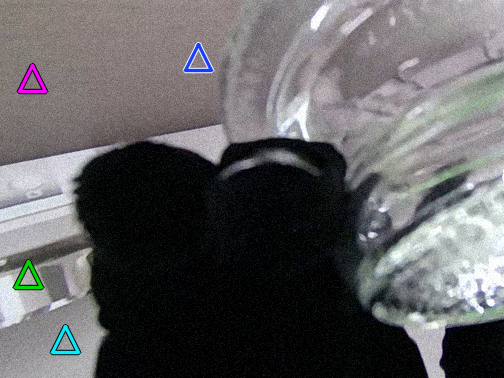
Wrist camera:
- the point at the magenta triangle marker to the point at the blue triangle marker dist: 13.0 centimetres.
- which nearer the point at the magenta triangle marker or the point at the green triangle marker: The point at the magenta triangle marker.
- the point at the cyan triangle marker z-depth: 42.0 centimetres.
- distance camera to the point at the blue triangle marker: 42.3 centimetres.
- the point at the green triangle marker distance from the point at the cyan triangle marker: 6.7 centimetres.
